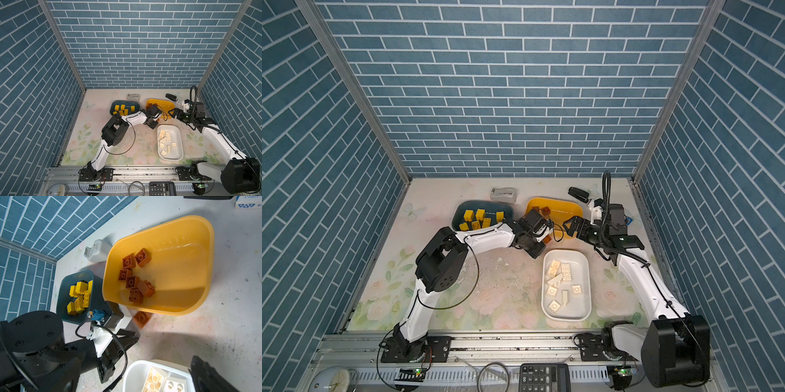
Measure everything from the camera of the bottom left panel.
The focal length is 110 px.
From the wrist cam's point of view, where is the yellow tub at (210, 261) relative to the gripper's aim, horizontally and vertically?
11.5 cm right and 5.6 cm up, then it's aligned.

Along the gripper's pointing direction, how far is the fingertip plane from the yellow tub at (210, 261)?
10.7 cm ahead.

